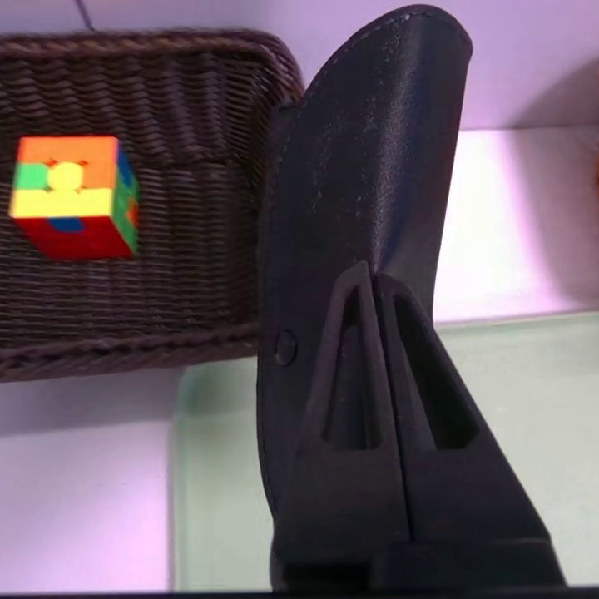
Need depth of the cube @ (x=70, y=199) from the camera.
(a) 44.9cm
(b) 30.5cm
b
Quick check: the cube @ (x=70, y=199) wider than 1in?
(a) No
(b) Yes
b
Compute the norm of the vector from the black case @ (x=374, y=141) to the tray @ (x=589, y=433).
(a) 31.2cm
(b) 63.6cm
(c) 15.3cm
a
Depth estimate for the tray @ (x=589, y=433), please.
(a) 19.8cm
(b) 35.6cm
b
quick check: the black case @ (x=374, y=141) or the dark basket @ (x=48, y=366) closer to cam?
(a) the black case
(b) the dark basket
a
